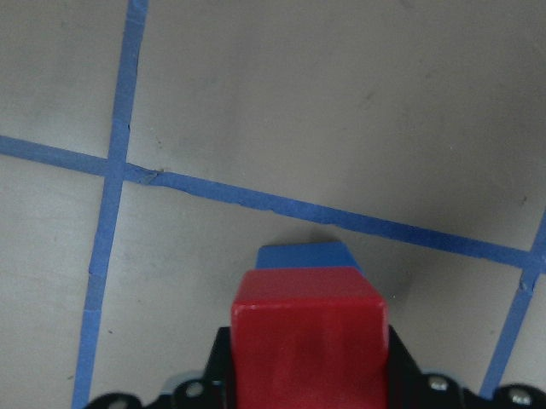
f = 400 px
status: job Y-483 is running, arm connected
At what distance from the camera does the spot at column 450, row 118 appear?
206 mm.
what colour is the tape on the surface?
blue
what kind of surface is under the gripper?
it's a plain greyish-beige surface marked with crossing lines of tape.
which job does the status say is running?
the status says job Y-483 is running.
I want to know how far the blue block at column 307, row 255 is from the camera.
199 mm.
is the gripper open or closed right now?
closed on a block
